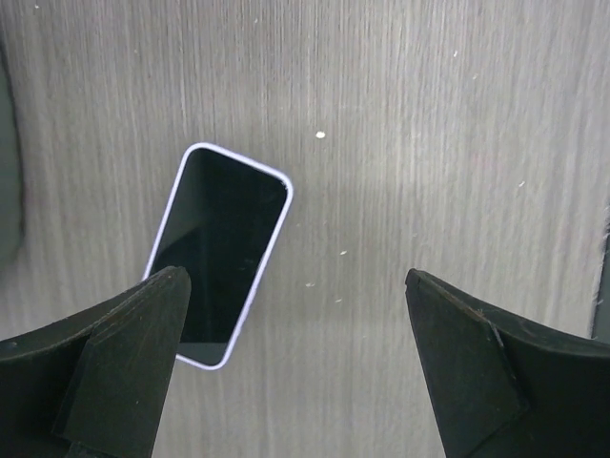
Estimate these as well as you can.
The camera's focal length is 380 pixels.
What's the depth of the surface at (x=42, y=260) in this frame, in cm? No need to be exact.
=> Depth: 27 cm.
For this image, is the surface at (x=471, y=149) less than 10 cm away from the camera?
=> No
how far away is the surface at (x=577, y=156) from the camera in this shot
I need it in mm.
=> Estimated at 237 mm.
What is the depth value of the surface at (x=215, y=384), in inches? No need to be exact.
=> Somewhere near 11 in.
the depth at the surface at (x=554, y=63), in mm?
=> Close to 228 mm.
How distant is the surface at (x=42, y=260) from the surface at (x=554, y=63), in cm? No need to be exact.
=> The distance is about 37 cm.
